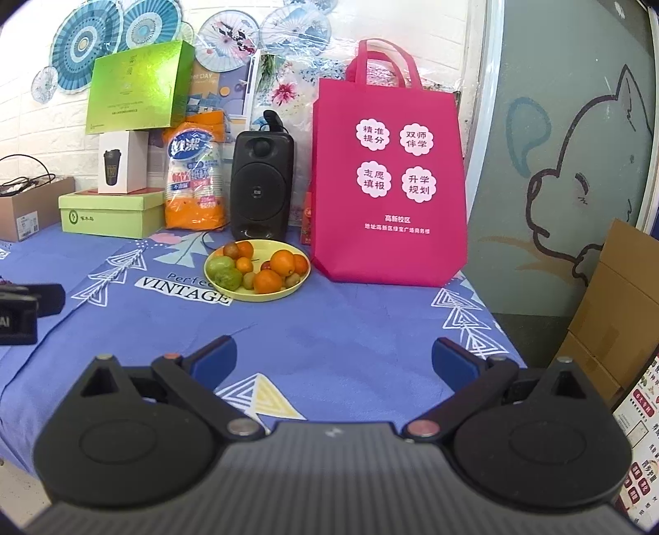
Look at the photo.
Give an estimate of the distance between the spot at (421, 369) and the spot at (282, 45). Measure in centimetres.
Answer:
70.6
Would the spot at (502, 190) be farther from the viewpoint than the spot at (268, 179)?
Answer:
Yep.
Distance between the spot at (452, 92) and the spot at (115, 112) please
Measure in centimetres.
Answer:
81.1
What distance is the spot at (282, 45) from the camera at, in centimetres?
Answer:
56.9
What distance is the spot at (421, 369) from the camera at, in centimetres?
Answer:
35.5
